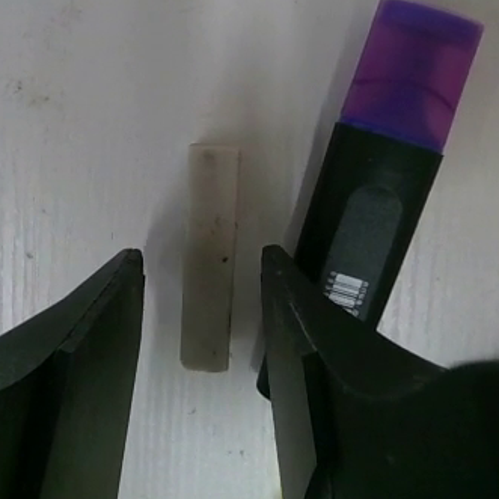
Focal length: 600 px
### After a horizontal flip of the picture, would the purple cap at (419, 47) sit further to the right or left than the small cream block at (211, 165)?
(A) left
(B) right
A

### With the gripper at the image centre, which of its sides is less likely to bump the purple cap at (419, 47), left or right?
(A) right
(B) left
B

